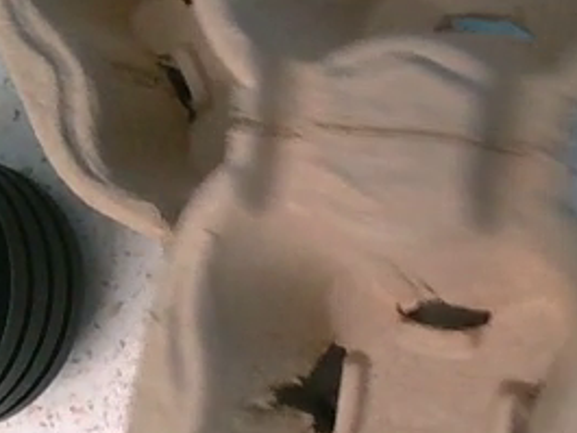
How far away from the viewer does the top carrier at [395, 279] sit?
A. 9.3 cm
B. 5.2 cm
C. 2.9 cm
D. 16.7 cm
D. 16.7 cm
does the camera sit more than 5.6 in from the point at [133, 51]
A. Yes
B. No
A. Yes
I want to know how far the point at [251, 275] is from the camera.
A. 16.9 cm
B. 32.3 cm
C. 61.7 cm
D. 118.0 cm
A. 16.9 cm
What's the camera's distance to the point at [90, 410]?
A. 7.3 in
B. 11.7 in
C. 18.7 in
B. 11.7 in
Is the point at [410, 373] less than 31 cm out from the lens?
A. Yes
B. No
A. Yes
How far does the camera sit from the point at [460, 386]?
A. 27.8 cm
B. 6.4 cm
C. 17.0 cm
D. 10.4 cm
C. 17.0 cm
